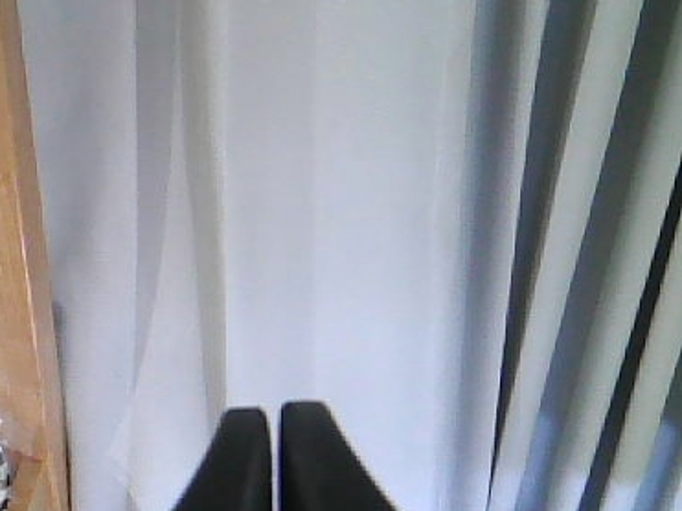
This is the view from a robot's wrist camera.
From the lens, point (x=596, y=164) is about 99.1 centimeters away.
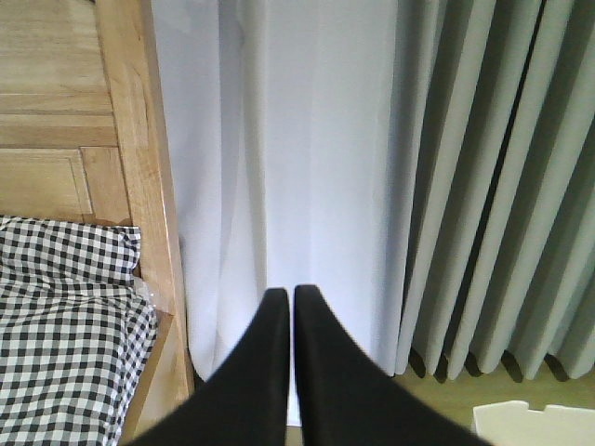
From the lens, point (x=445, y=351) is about 126.6 centimeters away.
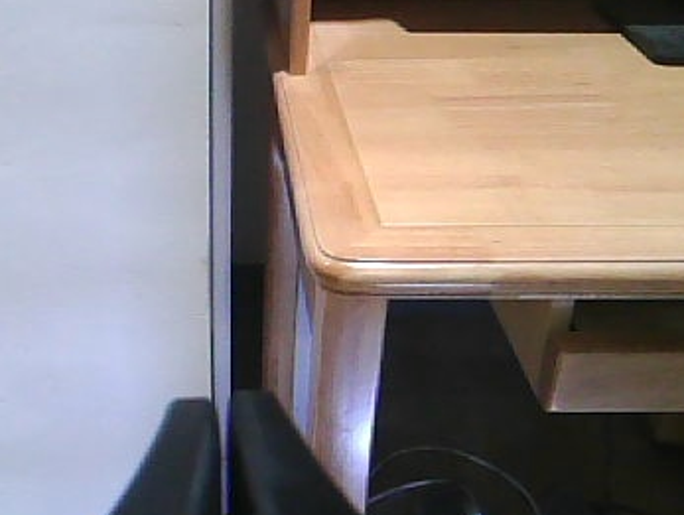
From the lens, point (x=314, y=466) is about 10.0 centimeters away.
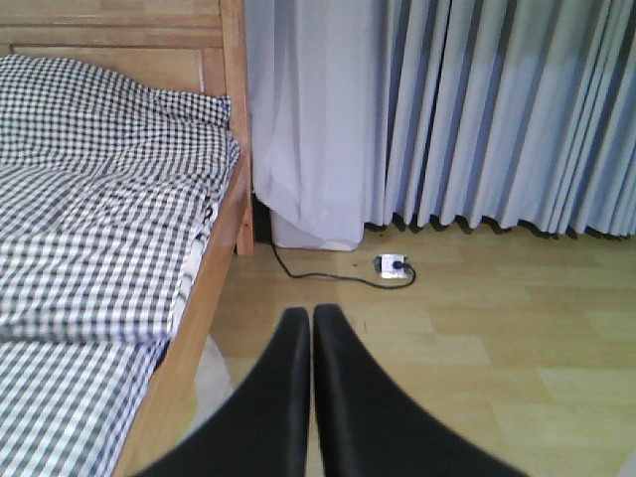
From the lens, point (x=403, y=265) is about 176.0 centimeters away.
